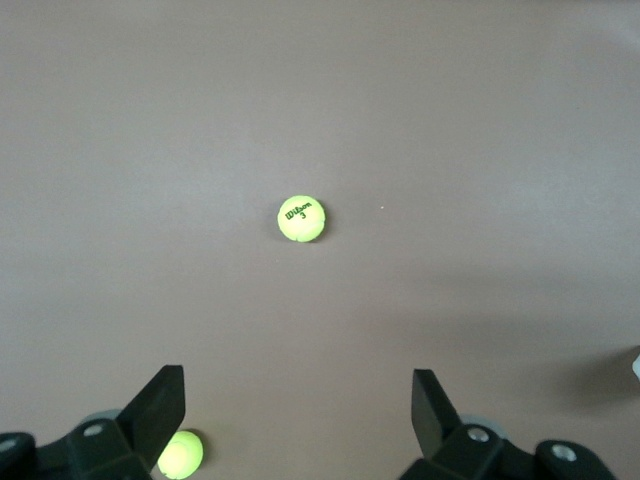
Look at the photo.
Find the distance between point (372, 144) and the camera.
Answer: Estimated at 59.7 centimeters.
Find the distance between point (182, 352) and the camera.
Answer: Estimated at 63.5 centimeters.
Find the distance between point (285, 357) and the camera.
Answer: Estimated at 62.2 centimeters.
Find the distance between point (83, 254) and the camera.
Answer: Estimated at 64.0 centimeters.
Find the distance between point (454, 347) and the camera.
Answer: Estimated at 60.0 centimeters.
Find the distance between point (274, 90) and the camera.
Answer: Estimated at 60.5 centimeters.
